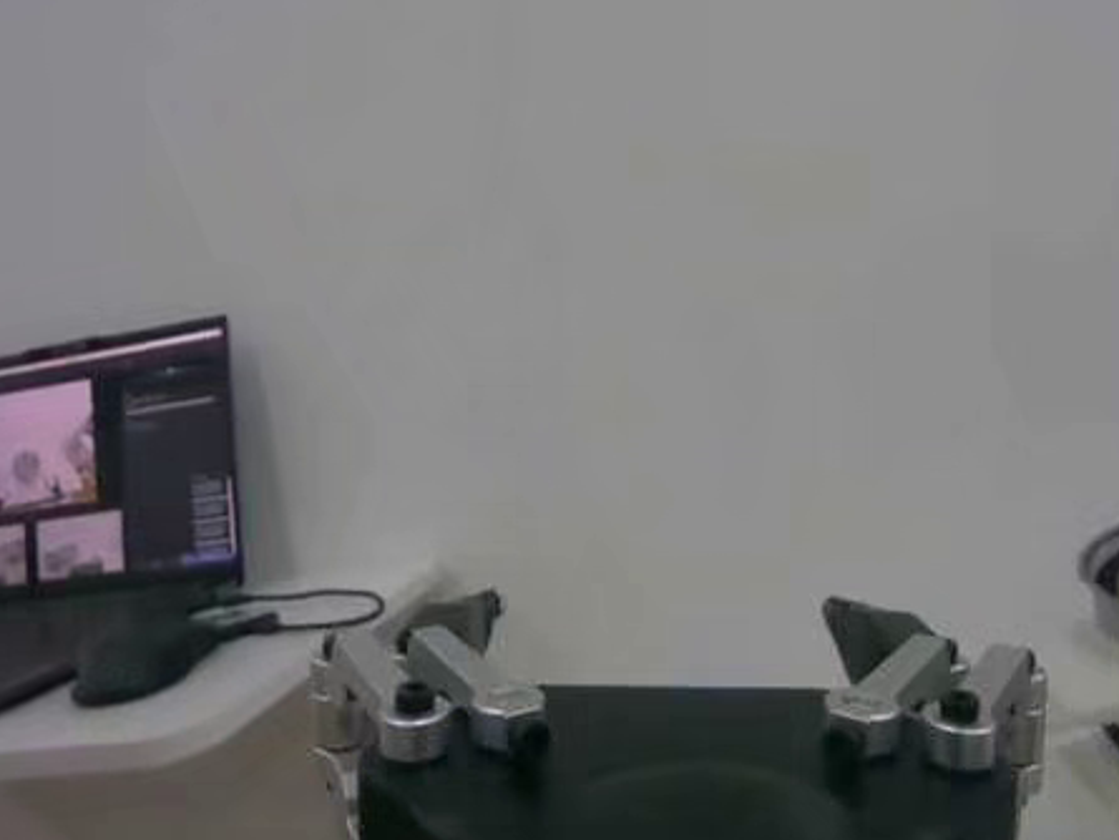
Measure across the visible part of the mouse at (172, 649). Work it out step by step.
Actual size ~ 13.7 cm
Edge pixels: (76, 682), (274, 616)
Apparent size = sqrt((274 - 76)**2 + (682 - 616)**2) = 209 px
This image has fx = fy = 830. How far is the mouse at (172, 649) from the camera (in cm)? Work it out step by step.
Depth = focal length * actual size / apparent size = 830 * 13.7 / 209 = 54.4 cm
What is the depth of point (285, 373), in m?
0.81
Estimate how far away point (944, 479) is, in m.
0.70
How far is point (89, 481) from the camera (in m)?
0.81
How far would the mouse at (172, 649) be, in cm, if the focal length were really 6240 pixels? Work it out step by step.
Depth = focal length * actual size / apparent size = 6240 * 13.7 / 209 = 409.0 cm
